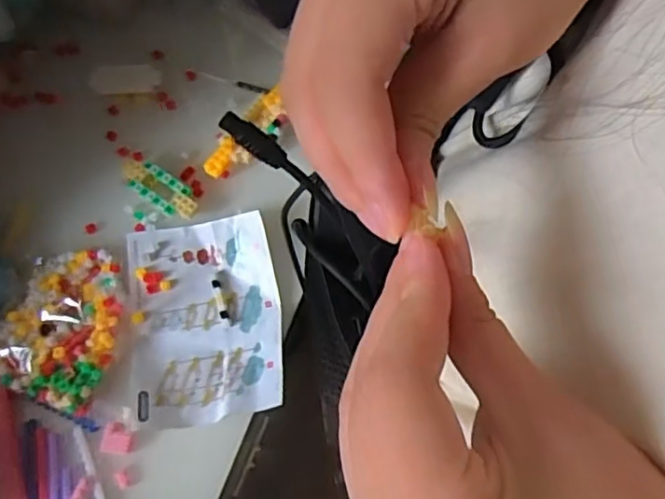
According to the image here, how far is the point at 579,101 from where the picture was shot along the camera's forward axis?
0.213m

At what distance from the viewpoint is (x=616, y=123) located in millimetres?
192

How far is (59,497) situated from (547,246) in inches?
16.41

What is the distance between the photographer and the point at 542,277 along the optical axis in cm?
22.5

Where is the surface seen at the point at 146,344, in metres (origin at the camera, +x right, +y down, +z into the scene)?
(-0.150, 0.076, 0.521)

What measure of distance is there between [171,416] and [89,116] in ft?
0.938

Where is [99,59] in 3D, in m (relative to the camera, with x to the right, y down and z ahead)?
(-0.220, -0.181, 0.590)

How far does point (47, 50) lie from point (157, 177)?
17.4 cm

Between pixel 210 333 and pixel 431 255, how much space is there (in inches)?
15.34

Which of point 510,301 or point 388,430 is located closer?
point 388,430

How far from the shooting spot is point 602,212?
0.653 feet

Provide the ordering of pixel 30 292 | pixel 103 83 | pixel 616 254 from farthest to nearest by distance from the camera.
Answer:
pixel 103 83, pixel 30 292, pixel 616 254

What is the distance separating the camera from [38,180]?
0.567 m

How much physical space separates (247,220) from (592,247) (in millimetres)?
371

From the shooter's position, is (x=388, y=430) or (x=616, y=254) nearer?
(x=388, y=430)

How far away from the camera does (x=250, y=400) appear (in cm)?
49.3

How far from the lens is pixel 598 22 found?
20.6 cm

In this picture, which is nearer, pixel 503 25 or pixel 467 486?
pixel 467 486

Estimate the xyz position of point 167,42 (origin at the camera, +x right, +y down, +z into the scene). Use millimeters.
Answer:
(-160, -202, 602)

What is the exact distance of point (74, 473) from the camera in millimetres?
486

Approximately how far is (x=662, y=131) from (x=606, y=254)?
0.136 feet

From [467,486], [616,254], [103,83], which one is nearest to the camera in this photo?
[467,486]

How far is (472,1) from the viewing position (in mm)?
165
